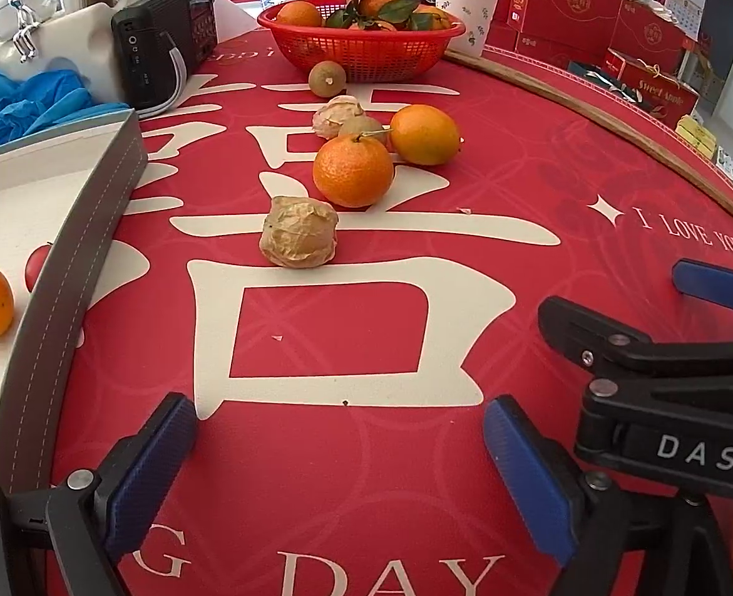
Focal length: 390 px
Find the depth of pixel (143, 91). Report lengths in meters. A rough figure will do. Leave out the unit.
0.22
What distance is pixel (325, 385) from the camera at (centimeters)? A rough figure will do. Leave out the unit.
12
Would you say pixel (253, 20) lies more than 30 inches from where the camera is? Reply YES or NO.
NO
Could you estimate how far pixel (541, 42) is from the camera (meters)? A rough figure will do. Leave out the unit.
1.04
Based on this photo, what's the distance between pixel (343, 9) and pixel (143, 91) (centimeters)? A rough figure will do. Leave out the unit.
16
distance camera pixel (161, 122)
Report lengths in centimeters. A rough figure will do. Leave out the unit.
22
